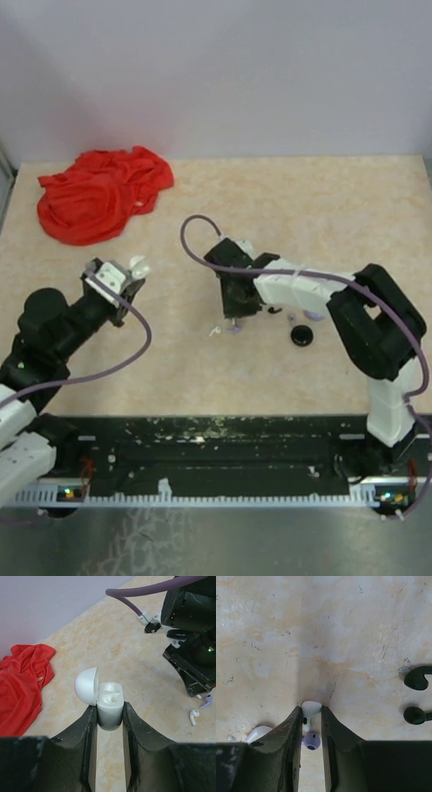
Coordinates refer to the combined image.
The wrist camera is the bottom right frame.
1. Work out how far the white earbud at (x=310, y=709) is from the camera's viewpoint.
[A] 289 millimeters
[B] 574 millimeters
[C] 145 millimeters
[C] 145 millimeters
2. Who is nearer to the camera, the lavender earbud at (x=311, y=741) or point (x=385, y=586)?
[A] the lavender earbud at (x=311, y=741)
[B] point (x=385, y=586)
[B] point (x=385, y=586)
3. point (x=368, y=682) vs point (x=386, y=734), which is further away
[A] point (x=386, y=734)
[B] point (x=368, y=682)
[A] point (x=386, y=734)
